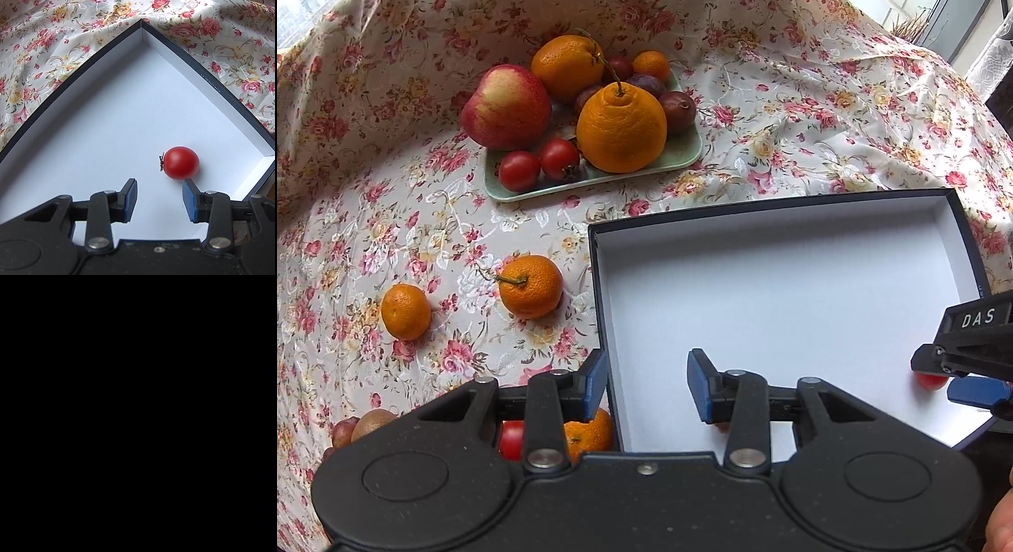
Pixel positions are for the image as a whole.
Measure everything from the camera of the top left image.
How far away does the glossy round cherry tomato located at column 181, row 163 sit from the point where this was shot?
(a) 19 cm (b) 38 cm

a

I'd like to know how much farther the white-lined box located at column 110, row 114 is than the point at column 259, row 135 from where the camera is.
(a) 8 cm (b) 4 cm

b

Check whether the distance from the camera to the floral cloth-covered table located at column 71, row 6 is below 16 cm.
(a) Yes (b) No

b

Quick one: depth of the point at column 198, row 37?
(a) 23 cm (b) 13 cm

a

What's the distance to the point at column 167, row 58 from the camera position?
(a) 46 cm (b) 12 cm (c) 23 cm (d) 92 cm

c

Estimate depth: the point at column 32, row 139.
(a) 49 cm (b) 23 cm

b

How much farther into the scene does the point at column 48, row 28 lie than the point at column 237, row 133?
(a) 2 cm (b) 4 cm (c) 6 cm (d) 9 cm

c

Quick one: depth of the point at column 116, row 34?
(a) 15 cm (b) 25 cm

b

